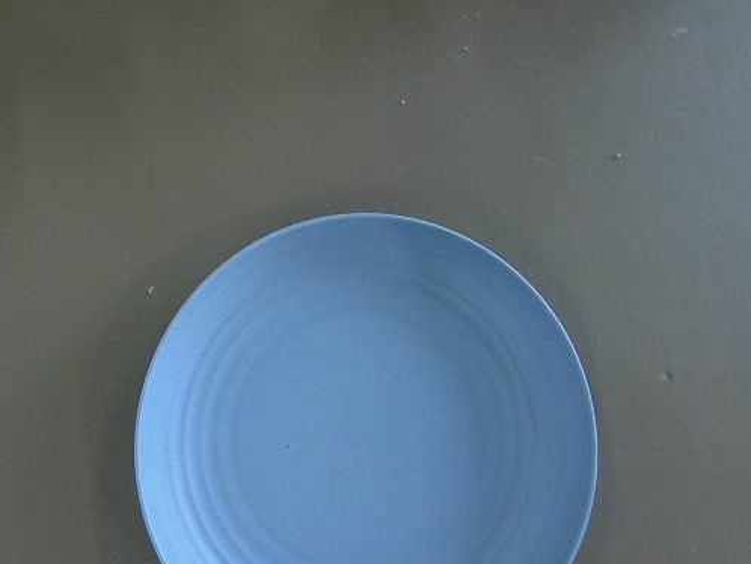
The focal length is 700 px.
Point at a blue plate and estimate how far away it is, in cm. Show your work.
Position in the image: (365, 423)
Endpoints: (137, 431), (594, 431)
Span in the image = 594 - 137 = 457 px
True span ~ 22.6 cm
Depth = focal length * true span / span in the image = 700 * 22.6 / 457 = 34.6 cm
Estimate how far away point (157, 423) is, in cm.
33.5
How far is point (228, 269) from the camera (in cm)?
33.8
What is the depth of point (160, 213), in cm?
36.4
